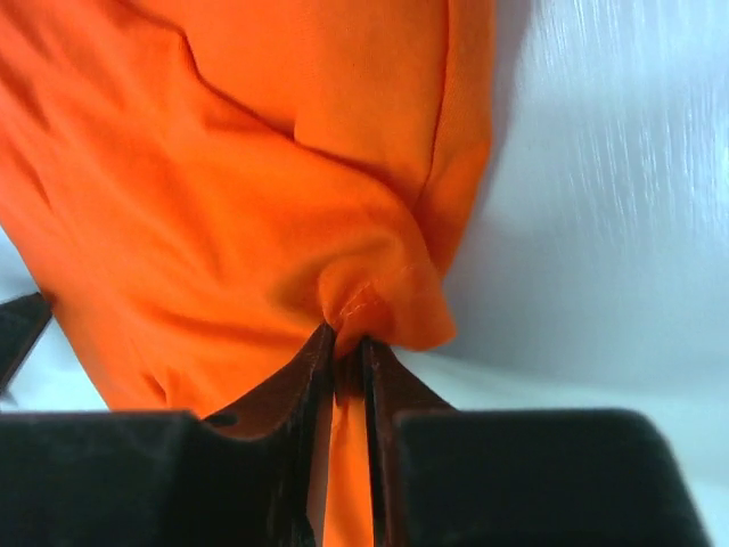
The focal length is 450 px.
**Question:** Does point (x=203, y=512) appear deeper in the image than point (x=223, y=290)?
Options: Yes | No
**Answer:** No

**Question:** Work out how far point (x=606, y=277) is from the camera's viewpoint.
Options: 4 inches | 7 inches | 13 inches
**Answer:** 4 inches

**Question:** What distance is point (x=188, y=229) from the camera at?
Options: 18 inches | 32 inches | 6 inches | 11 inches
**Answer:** 6 inches

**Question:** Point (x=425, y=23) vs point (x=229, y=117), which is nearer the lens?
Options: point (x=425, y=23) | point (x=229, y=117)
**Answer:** point (x=425, y=23)

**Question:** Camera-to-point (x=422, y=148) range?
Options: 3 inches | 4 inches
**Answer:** 4 inches

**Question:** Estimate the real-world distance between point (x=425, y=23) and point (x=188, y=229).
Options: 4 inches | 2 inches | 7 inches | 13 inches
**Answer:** 4 inches

